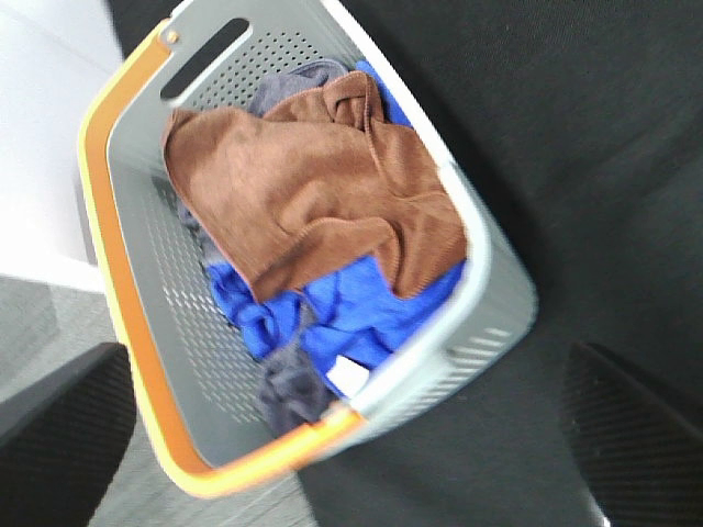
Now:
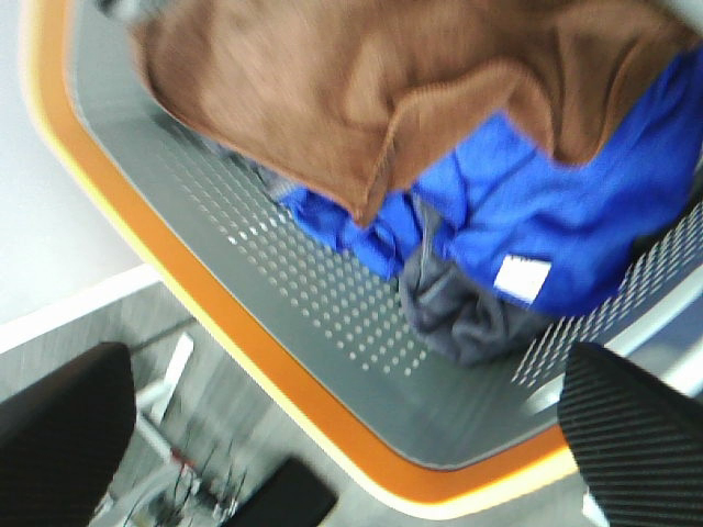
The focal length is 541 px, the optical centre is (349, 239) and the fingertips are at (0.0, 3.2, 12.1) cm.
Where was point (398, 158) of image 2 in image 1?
[301, 260]
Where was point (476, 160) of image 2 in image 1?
[349, 284]
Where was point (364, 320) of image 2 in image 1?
[223, 372]
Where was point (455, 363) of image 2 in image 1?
[273, 434]
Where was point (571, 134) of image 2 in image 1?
[405, 278]
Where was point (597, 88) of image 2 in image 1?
[427, 255]
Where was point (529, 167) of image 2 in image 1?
[378, 296]
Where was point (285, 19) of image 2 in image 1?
[269, 145]
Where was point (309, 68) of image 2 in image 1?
[270, 179]
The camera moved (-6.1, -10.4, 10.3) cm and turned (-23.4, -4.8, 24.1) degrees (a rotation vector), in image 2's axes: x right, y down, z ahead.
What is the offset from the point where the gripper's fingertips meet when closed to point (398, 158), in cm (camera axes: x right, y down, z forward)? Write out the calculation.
Same point in image 1: (301, 260)
Lens distortion: small
With the camera's turn undone = (301, 260) rotated by (23.4, 4.8, -24.1) degrees = (309, 46)
Disparity in y = 46 − 158 = -112 px
Pixels from centre = 46 − 239 = -193 px
Depth = (focal length × move down − pixels from centre × move ahead) ÷ disparity = (541 × (-10.4) − (-193) × 10.3) ÷ (-112) = (-5626.4 − (-1987.9)) ÷ (-112) = -3638.5 ÷ (-112) = 32.5 cm
Right of the camera = (x − centre x) × depth ÷ focal length = (398 − 349) × 32.5 ÷ 541 = 2.9 cm
Down from the camera = (y − centre y) × depth ÷ focal length = (158 − 239) × 32.5 ÷ 541 = -4.9 cm
From the fingertips = (right, down, depth) − fingertips = (2.9, -4.9, 32.5) − (0.0, 3.2, 12.1) = (2.9, -8.1, 20.4) cm
Between the fingers? no
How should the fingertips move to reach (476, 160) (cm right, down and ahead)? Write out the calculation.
Same point in image 1: (349, 284)
Lens distortion: small
With the camera's turn undone = (349, 284) rotated by (23.4, 4.8, -24.1) degrees = (366, 49)
Disparity in y = 49 − 160 = -111 px
Pixels from centre = 49 − 239 = -190 px
Depth = (focal length × move down − pixels from centre × move ahead) ÷ disparity = (541 × (-10.4) − (-190) × 10.3) ÷ (-111) = (-5626.4 − (-1957)) ÷ (-111) = -3669.4 ÷ (-111) = 33.1 cm
Right of the camera = (x − centre x) × depth ÷ focal length = (476 − 349) × 33.1 ÷ 541 = 7.8 cm
Down from the camera = (y − centre y) × depth ÷ focal length = (160 − 239) × 33.1 ÷ 541 = -4.8 cm
From the fingertips = (right, down, depth) − fingertips = (7.8, -4.8, 33.1) − (0.0, 3.2, 12.1) = (7.8, -8.0, 21.0) cm
Between the fingers? no
